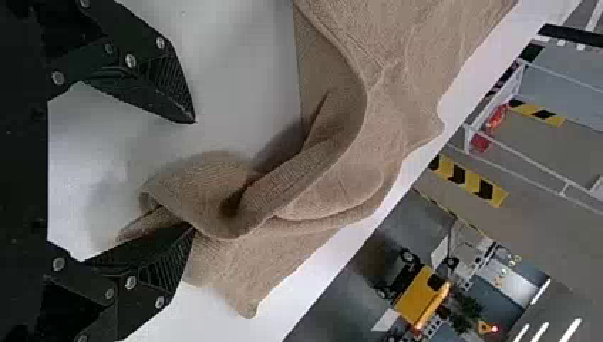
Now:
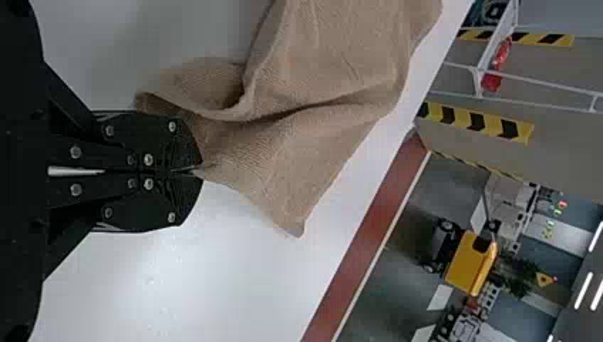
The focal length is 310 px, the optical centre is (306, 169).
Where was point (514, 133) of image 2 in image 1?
[489, 195]
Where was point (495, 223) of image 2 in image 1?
[454, 260]
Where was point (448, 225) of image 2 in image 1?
[409, 257]
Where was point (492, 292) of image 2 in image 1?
[436, 323]
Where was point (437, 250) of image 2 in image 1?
[393, 278]
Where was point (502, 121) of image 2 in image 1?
[481, 181]
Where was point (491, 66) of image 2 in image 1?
[483, 127]
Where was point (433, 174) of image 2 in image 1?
[406, 207]
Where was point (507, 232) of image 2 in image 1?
[462, 271]
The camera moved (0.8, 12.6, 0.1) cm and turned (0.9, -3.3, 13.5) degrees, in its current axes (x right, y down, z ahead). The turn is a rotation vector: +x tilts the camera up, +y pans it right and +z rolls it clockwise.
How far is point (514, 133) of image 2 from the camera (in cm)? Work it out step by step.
In image 1: (489, 195)
Lens distortion: small
Corrected for the turn = (489, 195) rotated by (-0.9, 3.3, -13.5) degrees = (516, 154)
Shift in y = 154 − 133 = 21 px
Pixels from centre = 154 − 169 = -15 px
Depth = (focal length × move down − pixels from centre × move ahead) ÷ shift = (310 × 12.6 − (-15) × 0.1) ÷ 21 = (3906 − (-1.5)) ÷ 21 = 3907.5 ÷ 21 = 186.1 cm
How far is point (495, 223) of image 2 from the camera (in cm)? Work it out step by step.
In image 1: (454, 260)
Lens distortion: small
Corrected for the turn = (454, 260) rotated by (-0.9, 3.3, -13.5) degrees = (496, 228)
Shift in y = 228 − 223 = 5 px, too small to triangulate
Estimated depth ≈ 804.2 cm
